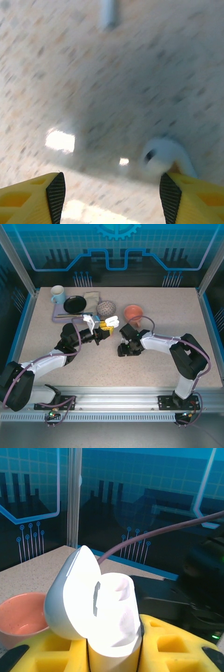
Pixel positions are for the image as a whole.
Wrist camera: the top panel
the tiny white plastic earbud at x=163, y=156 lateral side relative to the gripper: right
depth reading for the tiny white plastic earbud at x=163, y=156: 0.090 metres
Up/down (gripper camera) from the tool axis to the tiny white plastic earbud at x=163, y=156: up
